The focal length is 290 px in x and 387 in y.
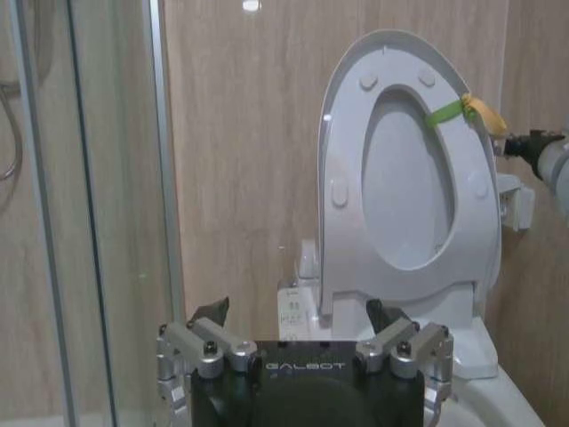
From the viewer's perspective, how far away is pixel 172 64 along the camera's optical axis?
2.755 feet

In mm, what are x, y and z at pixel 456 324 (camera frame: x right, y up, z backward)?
(375, -173, -638)

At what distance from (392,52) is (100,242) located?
2.206ft

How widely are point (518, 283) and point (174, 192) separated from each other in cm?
108.1

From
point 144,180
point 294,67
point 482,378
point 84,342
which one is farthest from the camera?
point 294,67

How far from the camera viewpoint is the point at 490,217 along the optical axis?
580mm

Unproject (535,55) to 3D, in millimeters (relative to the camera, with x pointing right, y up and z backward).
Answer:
(691, 344, -798)

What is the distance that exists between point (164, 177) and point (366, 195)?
582mm

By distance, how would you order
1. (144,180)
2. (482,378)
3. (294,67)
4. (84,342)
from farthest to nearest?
1. (294,67)
2. (144,180)
3. (482,378)
4. (84,342)

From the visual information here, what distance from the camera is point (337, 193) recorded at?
0.580 m

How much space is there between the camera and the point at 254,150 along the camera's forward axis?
0.887m

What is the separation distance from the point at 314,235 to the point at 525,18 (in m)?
0.773

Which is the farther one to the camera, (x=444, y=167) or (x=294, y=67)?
(x=294, y=67)

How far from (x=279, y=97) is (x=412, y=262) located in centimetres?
51.3

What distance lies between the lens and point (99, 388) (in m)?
0.548

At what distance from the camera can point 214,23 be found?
832 millimetres

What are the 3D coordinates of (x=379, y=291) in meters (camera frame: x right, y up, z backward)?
(0.191, -0.112, -0.604)

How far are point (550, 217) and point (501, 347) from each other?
0.378m

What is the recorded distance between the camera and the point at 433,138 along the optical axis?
0.626 meters

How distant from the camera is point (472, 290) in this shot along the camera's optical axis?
2.058 ft

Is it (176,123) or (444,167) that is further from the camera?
(176,123)

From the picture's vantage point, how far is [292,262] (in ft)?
3.096

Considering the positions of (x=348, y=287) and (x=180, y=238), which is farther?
(x=180, y=238)
